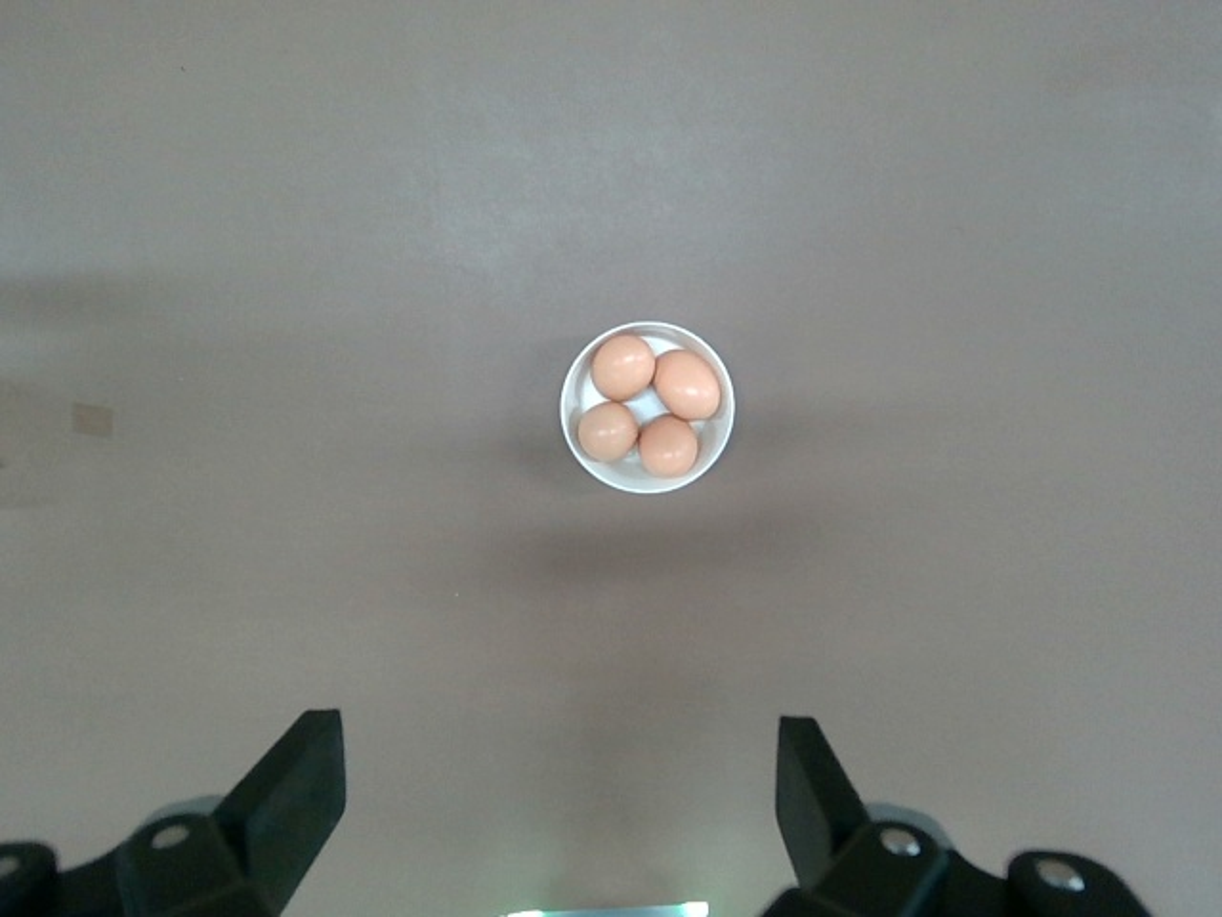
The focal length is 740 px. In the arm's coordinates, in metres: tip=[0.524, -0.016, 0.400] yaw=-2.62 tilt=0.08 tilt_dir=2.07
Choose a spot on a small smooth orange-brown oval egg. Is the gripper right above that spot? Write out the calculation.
Small smooth orange-brown oval egg: at (621, 371)
Spot straight below the gripper: (595, 447)
Offset right in the picture ≈ 0.018 m
Offset up in the picture ≈ 0.052 m
Picture right, in the arm's axes = (cos(yaw), sin(yaw)) = (cos(-2.62), sin(-2.62)) = (-0.867, -0.498)
Picture up, in the arm's axes = (-sin(yaw), cos(yaw)) = (0.498, -0.867)
Move = offset right · picture right + offset up · picture up = 0.018 · (-0.867, -0.498) + 0.052 · (0.498, -0.867) = (0.010, -0.054) m
Goal = tip + move = (0.524, -0.016) + (0.010, -0.054) = (0.534, -0.070) m
Length of the move = √(0.010² + (-0.054)²) = 0.055 m
Lined up (within 0.02 m)? 0.055 ≥ 0.02, so no
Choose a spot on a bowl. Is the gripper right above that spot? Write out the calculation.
Bowl: at (625, 476)
Spot straight below the gripper: (595, 447)
Offset right in the picture ≈ 0.020 m
Offset up in the picture ≈ -0.023 m
Picture right, in the arm's axes = (cos(yaw), sin(yaw)) = (cos(-2.62), sin(-2.62)) = (-0.867, -0.498)
Picture up, in the arm's axes = (-sin(yaw), cos(yaw)) = (0.498, -0.867)
Move = offset right · picture right + offset up · picture up = 0.020 · (-0.867, -0.498) + (-0.023) · (0.498, -0.867) = (-0.029, 0.010) m
Goal = tip + move = (0.524, -0.016) + (-0.029, 0.010) = (0.495, -0.006) m
Length of the move = √((-0.029)² + 0.010²) = 0.031 m
Lined up (within 0.02 m)? 0.031 ≥ 0.02, so no
